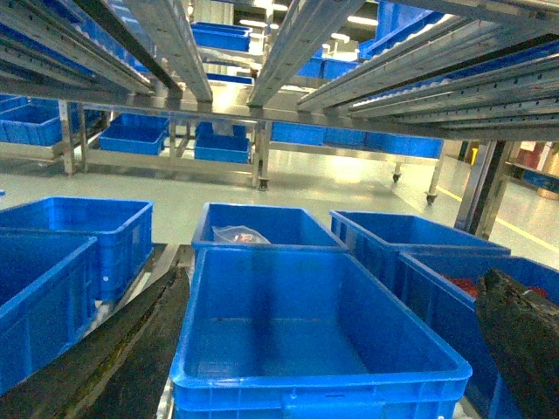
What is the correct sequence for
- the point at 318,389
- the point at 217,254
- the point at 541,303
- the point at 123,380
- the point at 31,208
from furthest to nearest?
the point at 31,208 > the point at 217,254 > the point at 318,389 > the point at 541,303 > the point at 123,380

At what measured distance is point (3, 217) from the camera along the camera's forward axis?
0.865 meters

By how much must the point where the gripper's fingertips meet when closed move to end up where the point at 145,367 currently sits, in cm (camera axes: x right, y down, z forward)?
(-4.1, 1.1, -2.3)

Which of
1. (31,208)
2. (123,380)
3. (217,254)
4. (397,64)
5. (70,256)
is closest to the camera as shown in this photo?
(123,380)

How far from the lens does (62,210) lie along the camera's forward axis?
108.0cm

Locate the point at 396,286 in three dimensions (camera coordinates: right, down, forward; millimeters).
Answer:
(254, 163, 807)

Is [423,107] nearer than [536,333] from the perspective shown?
No

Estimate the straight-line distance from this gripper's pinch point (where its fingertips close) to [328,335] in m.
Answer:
0.680

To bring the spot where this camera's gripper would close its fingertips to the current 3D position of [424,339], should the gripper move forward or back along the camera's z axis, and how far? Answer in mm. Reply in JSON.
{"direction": "forward", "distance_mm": 363}

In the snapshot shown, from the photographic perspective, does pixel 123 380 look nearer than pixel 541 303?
Yes

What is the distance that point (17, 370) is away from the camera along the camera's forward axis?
44.0 cm

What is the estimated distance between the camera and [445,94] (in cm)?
63.2

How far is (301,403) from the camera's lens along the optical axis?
1.095 feet

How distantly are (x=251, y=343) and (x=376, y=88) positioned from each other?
20.99 inches

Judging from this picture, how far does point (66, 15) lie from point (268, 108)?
0.680 m

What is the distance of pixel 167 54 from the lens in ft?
1.623

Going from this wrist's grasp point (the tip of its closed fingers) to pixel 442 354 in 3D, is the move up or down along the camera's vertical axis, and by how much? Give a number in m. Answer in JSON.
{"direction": "down", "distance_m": 0.147}

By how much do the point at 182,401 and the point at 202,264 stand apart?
1.178ft

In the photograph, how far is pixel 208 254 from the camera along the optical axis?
2.394 feet

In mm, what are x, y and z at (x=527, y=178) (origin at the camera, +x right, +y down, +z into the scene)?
(763, -121, 1106)

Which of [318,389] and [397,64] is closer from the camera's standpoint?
[318,389]

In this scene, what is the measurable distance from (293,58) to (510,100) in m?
0.446

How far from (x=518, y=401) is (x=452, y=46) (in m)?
0.373

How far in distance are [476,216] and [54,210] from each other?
1349 mm

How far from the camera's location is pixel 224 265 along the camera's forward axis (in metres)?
0.738

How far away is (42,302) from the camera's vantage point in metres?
0.503

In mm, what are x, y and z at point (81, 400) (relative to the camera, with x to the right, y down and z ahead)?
(-37, 33, 63)
